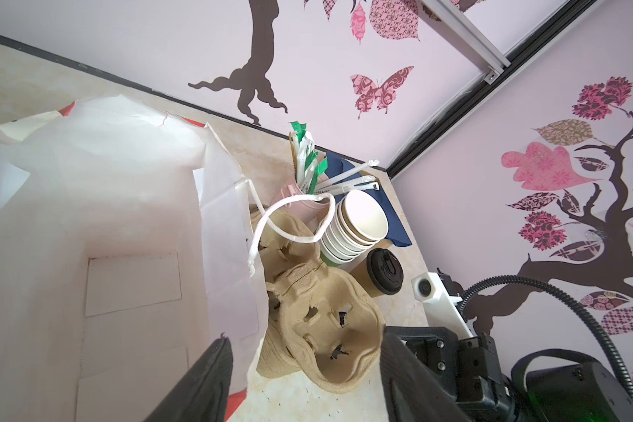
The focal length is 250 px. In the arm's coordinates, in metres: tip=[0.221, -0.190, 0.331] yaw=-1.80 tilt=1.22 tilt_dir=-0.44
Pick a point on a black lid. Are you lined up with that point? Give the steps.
Black lid: at (385, 272)
Going straight down, the gripper lands at: (236, 380)
Offset right in the image: about 0.309 m
Offset up in the image: about 0.203 m
Image right, in the arm's axes = (cos(yaw), sin(yaw)) = (cos(-1.80), sin(-1.80)) = (-0.227, -0.974)
Image up, in the arm's axes = (-sin(yaw), cos(yaw)) = (0.974, -0.227)
Move = offset right * image right + offset up * image up = 0.309 * (-0.227, -0.974) + 0.203 * (0.974, -0.227) = (0.128, -0.347) m
Target = tip + move = (0.221, -0.190) + (0.128, -0.347) = (0.349, -0.537) m
Length of the move = sqrt(0.128^2 + (-0.347)^2) = 0.370 m
Lined up (within 0.02 m)? 0.370 >= 0.02, so no
